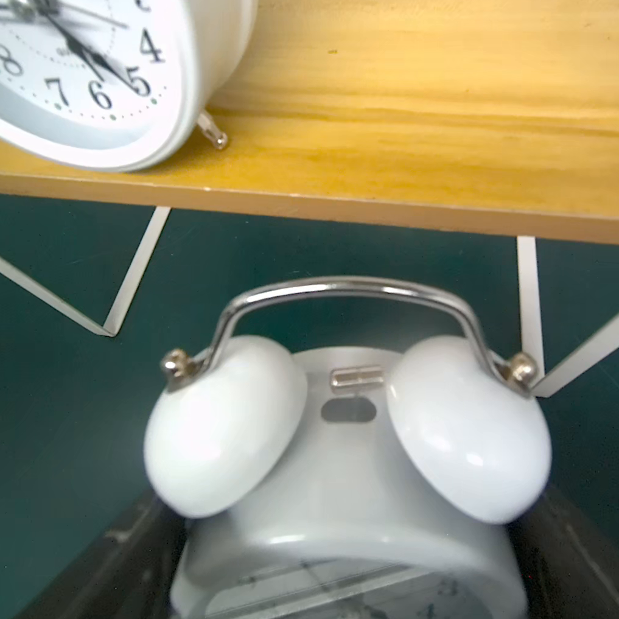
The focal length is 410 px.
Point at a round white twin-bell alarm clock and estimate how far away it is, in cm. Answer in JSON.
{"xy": [349, 465], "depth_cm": 8.1}
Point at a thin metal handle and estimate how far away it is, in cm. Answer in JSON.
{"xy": [182, 369], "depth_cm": 8.6}
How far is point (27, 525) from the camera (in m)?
0.24
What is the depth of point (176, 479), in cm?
7.4
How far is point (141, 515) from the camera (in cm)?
7.1
